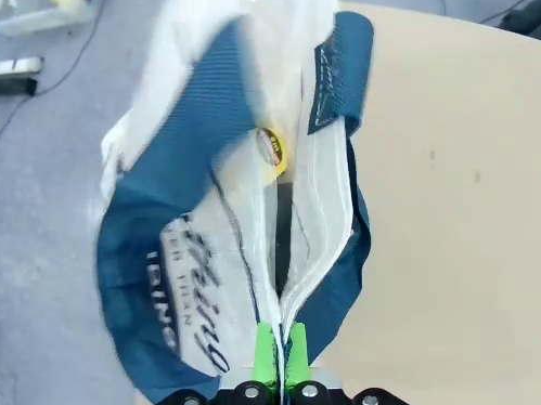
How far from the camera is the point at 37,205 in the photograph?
1350 mm

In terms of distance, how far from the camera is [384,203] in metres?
0.424

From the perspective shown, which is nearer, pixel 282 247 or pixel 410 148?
pixel 282 247

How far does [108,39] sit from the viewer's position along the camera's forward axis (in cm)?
137.9

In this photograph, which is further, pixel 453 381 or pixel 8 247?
pixel 8 247

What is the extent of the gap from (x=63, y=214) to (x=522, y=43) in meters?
1.465

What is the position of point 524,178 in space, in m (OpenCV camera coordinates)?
(0.315, -0.036, 0.420)

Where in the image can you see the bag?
(256, 169)

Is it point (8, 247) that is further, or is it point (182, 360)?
point (8, 247)

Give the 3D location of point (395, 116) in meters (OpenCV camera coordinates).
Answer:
(0.142, -0.101, 0.431)

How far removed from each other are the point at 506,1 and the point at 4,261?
2321 millimetres

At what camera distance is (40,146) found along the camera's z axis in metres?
1.363

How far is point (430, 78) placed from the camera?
433 mm

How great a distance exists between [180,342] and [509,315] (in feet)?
1.354

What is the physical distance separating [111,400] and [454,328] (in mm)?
1341

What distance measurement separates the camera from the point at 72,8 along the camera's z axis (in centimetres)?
128.7

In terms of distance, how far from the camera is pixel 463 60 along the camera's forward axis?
0.433 metres

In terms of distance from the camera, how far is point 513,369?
1.309 ft
